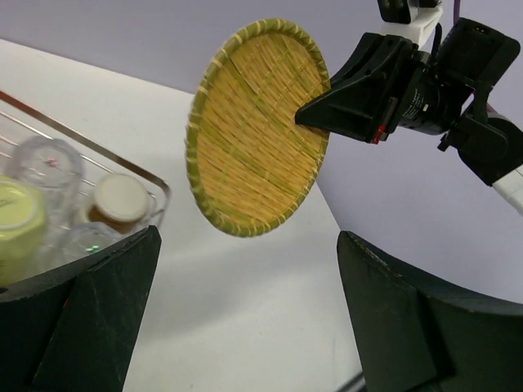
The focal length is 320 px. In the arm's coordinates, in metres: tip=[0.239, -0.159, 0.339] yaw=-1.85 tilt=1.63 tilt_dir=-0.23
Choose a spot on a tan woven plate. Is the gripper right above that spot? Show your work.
Tan woven plate: at (255, 162)
Spot straight below the gripper: (64, 381)
Error right in the picture ≈ 0.035 m
Error up in the picture ≈ 0.121 m
Picture right, in the arm's axes = (cos(yaw), sin(yaw)) = (cos(-1.85), sin(-1.85)) = (-0.276, -0.961)
Picture up, in the arm's axes = (-sin(yaw), cos(yaw)) = (0.961, -0.276)
Move = error right · picture right + error up · picture up = 0.035 · (-0.276, -0.961) + 0.121 · (0.961, -0.276) = (0.107, -0.067) m
New position = tip + move = (0.239, -0.159) + (0.107, -0.067) = (0.346, -0.226) m
Length of the move = √(0.107² + (-0.067)²) = 0.126 m
Lined up (within 0.02 m)? 0.126 ≥ 0.02, so no
